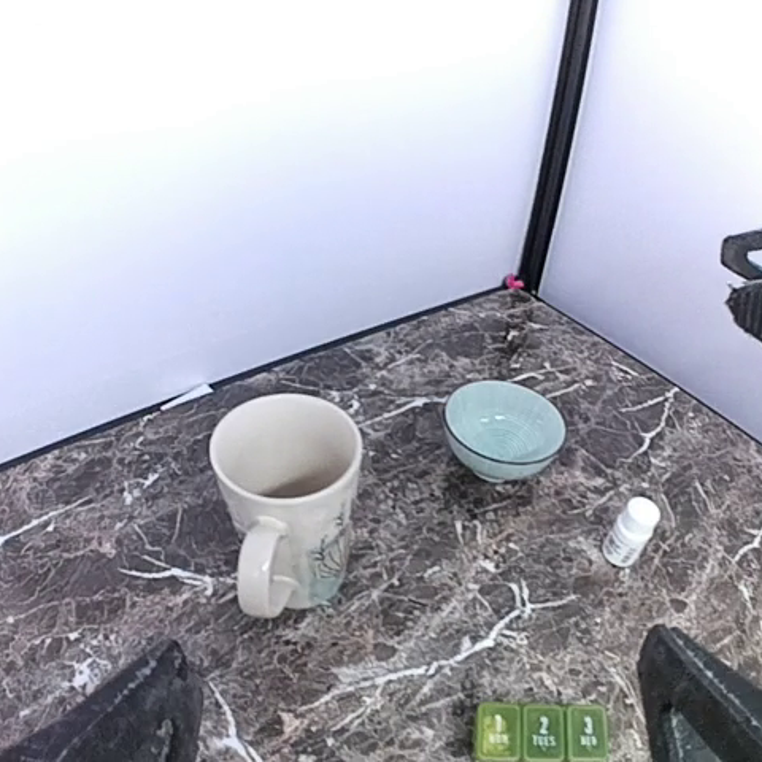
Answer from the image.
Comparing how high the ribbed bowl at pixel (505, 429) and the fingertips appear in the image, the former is higher.
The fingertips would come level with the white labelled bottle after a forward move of 25.8 cm.
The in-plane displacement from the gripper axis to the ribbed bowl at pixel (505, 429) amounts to 8.8 cm right and 16.4 cm down.
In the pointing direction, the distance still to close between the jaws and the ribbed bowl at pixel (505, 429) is 39.3 cm.
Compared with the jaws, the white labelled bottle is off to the right.
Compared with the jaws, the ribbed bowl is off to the right.
